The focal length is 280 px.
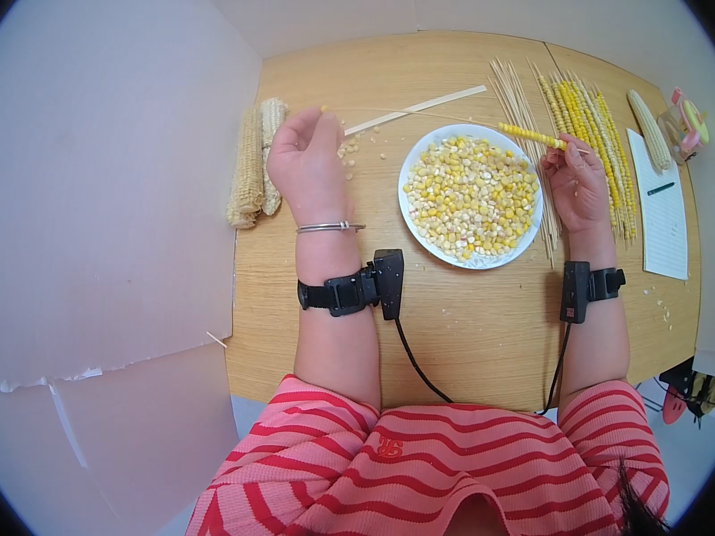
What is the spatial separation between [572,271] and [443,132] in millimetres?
227

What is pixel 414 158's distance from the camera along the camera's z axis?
314 mm

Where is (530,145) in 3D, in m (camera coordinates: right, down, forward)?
(0.246, -0.169, 0.304)

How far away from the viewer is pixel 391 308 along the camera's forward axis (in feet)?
0.924

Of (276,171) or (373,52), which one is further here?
(373,52)

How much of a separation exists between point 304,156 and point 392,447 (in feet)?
0.911

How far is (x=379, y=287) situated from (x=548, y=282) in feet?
0.750

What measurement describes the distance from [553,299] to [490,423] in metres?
0.178

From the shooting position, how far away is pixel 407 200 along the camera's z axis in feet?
1.024

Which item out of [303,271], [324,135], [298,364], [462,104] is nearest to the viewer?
[324,135]

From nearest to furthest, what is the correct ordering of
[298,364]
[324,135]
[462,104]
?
[324,135], [298,364], [462,104]

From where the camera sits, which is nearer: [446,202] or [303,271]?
[303,271]

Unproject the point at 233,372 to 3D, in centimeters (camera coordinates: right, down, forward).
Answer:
(-19.7, 16.9, 38.5)

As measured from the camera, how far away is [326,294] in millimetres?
250

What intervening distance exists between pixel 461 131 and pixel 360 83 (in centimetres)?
18.5

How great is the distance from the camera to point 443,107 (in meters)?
0.338

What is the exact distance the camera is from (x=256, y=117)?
13.36 inches

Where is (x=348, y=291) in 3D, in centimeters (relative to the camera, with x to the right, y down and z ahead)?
(-0.9, 2.1, 25.2)

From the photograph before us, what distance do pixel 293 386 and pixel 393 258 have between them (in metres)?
0.164

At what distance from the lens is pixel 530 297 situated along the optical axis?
30.3 cm

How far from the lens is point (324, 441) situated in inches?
7.37

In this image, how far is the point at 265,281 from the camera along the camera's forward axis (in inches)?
14.91
